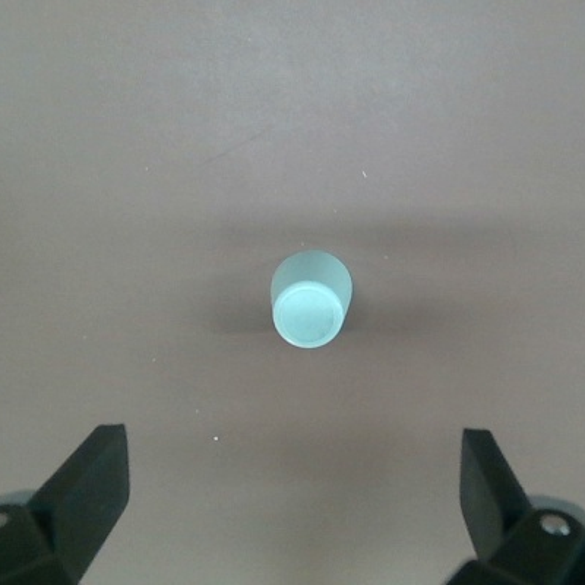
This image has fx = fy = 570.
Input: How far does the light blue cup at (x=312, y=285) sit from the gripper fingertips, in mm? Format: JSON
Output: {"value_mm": 283}
